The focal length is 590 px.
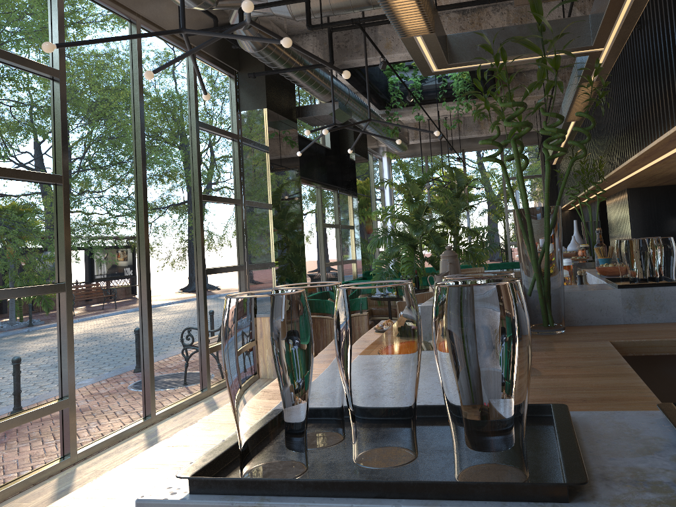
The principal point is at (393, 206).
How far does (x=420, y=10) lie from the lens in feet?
7.12

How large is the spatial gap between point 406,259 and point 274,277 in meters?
3.76

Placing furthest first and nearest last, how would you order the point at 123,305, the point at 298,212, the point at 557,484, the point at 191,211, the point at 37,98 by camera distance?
the point at 298,212 > the point at 191,211 > the point at 123,305 > the point at 37,98 > the point at 557,484

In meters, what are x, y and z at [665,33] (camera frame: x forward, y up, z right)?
(3.76, 1.11, 1.74)

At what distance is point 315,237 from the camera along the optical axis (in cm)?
1001

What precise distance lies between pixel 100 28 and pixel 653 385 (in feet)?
16.5

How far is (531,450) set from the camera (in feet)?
2.26

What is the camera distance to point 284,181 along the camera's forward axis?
7.72 meters

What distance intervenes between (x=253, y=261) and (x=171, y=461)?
623cm

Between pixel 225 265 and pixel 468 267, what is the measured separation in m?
8.74

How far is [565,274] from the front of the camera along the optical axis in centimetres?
380

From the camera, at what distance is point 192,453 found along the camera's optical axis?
4.00 ft

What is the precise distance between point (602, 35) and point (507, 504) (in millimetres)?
2417

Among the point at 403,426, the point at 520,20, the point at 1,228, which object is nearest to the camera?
the point at 403,426

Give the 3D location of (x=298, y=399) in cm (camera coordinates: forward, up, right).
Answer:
(65, -22, -11)

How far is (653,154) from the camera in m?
4.61

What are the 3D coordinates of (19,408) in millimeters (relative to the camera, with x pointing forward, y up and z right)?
(3980, -1374, -2541)

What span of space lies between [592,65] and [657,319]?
133cm

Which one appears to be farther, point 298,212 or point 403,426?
point 298,212

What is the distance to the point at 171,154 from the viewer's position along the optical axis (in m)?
5.99

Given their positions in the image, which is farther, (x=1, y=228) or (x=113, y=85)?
(x=113, y=85)

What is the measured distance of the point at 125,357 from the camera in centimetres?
507

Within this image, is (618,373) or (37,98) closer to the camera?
(618,373)
